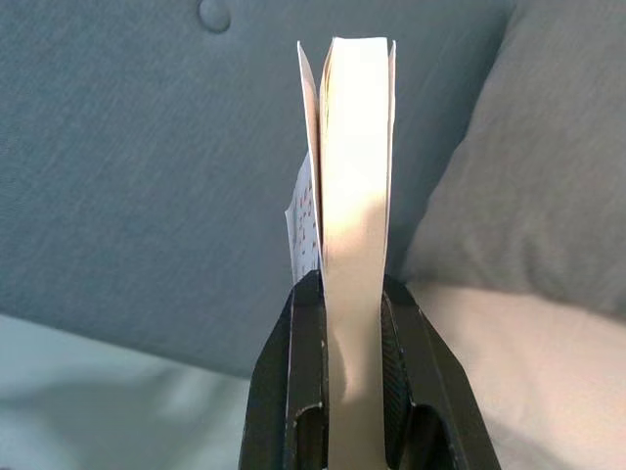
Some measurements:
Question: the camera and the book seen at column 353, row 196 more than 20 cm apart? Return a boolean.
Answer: False

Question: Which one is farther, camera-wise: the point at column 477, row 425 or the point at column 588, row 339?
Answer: The point at column 588, row 339 is the farther one.

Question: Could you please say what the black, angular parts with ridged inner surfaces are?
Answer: The gripper's fingers

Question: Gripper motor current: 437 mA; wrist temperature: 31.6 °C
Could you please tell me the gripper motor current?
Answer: The gripper motor current is 437 mA.

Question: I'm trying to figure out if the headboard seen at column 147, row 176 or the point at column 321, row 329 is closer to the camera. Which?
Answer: The point at column 321, row 329 is in front.

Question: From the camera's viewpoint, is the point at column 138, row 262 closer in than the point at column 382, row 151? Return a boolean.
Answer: False

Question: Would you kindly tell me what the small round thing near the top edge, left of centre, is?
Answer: A fabric-covered button

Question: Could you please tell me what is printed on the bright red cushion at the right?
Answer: The cushion at the right is actually plain grey, not bright red, and no print is visible on it.

